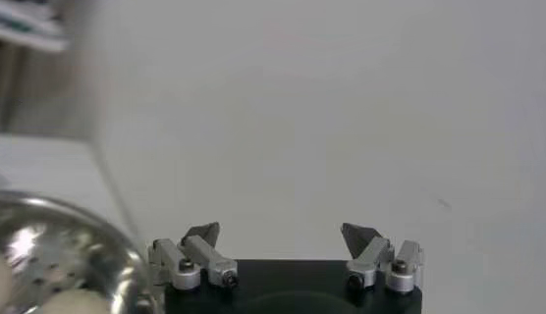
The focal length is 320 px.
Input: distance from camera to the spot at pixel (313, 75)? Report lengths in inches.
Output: 16.9 inches
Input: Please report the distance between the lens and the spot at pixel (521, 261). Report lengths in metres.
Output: 0.293 metres
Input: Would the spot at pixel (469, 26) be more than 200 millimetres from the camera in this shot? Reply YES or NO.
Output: YES
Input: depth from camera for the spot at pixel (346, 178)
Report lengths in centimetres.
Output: 39.6 centimetres
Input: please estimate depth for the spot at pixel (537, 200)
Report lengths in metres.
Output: 0.287 metres
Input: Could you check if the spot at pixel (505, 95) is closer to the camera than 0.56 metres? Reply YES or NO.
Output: YES
